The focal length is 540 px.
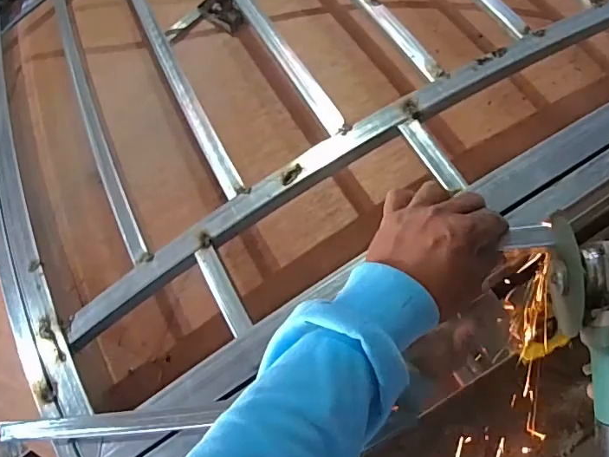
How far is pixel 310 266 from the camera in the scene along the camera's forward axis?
591mm

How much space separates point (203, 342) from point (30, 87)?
0.546 metres

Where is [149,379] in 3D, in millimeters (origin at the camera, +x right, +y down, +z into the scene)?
(-182, 162, 570)

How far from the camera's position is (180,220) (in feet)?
2.047

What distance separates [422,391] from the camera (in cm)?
58.2

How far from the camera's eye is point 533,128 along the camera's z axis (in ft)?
1.910

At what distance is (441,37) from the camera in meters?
0.662

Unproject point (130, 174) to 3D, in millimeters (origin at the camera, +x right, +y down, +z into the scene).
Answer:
(-232, -73, 678)

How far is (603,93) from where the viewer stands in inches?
23.20

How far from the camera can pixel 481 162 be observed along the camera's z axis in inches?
22.99

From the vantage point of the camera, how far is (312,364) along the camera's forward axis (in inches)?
12.86

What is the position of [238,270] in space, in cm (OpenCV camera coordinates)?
(-7.4, 4.5, 59.4)

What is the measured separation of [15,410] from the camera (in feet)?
2.008
